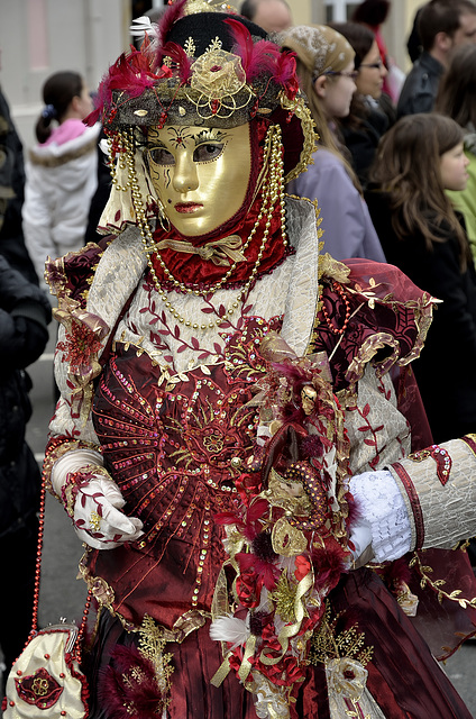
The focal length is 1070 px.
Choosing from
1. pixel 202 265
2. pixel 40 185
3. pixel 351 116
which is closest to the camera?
pixel 202 265

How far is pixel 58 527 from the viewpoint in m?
5.02

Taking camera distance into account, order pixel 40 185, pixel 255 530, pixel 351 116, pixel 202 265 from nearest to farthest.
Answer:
pixel 255 530, pixel 202 265, pixel 351 116, pixel 40 185

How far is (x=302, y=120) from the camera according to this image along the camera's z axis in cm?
207

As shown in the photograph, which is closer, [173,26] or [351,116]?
[173,26]

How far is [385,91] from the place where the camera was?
7.16 meters

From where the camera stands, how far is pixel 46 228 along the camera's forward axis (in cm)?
731

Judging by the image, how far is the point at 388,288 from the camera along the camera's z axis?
204 centimetres

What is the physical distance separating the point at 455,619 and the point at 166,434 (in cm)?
71

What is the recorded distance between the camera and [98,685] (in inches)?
80.8

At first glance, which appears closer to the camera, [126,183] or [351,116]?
[126,183]

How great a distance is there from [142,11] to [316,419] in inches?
453

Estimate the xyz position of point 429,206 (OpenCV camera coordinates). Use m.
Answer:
(0.70, -0.56, 3.87)

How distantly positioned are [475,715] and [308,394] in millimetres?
2212

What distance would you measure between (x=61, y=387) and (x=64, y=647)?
53 centimetres

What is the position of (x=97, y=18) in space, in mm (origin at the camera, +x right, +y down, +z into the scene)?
(-1613, -3901, 12203)

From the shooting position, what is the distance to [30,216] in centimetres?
734

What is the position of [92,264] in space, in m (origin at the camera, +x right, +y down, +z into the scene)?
(-0.31, -0.20, 2.26)

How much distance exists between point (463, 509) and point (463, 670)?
203cm

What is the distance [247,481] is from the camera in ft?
5.97

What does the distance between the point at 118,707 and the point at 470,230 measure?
2780mm

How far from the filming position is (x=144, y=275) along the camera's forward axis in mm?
2232
